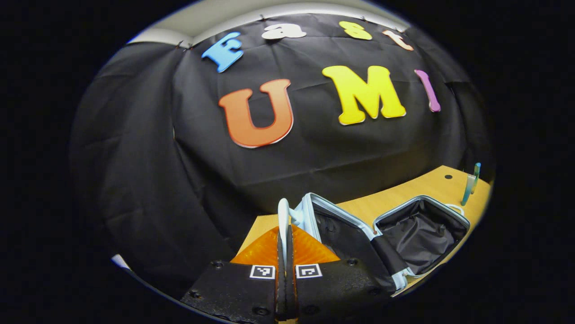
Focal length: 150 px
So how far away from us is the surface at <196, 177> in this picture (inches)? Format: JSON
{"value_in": 20.1}
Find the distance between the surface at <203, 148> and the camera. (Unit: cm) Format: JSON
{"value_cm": 49.2}
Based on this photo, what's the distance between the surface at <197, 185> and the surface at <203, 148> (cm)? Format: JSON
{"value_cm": 17.8}
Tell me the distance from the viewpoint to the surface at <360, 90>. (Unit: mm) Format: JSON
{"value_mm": 419}
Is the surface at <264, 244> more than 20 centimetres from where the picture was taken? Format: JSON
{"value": false}
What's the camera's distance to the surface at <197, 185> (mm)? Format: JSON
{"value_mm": 509}
